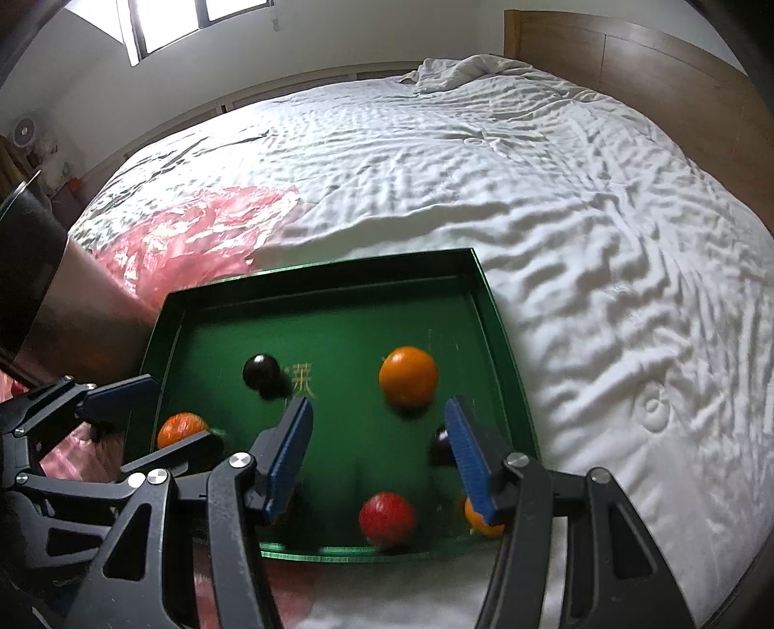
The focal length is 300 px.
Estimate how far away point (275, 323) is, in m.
0.25
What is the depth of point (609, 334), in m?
0.20
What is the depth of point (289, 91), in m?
1.31
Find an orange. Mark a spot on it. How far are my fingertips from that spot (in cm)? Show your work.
Where the fingertips would meet: pixel (381, 406), depth ~ 12.9 cm
Orange: pixel (409, 372), depth ~ 17.8 cm
Ahead = object depth - fingertip depth = 17.8 - 12.9 = 4.9 cm
Right of the fingertips ~ 1.7 cm
Down from the fingertips ~ -0.7 cm
Total distance = sqrt(ahead**2 + right**2 + down**2) = sqrt(4.9**2 + 1.7**2 + (-0.7)**2) = 5.2 cm
